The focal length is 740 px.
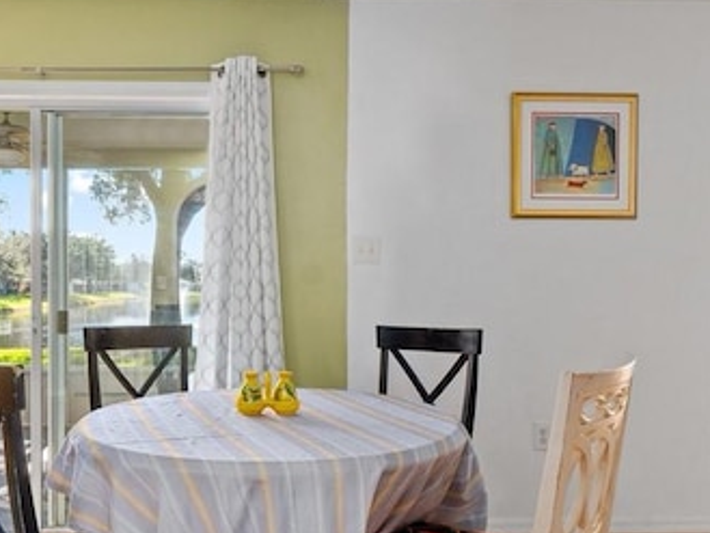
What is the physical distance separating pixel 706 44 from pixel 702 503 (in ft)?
6.98

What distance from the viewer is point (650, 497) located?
3.54m

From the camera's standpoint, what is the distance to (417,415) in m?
2.13

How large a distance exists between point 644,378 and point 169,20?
271cm

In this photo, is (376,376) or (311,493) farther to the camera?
(376,376)

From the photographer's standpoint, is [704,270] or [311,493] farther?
[704,270]

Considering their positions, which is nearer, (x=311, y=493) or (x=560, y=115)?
(x=311, y=493)

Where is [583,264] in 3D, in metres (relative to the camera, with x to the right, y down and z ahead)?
(1.04, -0.01, 3.55)

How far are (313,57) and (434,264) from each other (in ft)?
3.56

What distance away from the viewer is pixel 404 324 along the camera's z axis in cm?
344

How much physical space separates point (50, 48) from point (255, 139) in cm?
101

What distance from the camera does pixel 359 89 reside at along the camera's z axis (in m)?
3.41

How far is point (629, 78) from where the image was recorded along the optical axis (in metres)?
3.59

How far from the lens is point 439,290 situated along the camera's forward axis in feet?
11.3

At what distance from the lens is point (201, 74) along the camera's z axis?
330cm

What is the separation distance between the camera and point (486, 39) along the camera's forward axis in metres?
3.50

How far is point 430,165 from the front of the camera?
3.46 metres

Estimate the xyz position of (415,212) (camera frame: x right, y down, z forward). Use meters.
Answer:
(0.27, -0.24, 3.45)

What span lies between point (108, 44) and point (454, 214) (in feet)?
5.69

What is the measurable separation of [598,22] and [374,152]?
1192mm

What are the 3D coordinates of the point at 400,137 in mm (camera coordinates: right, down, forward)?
(196, -587, 3444)
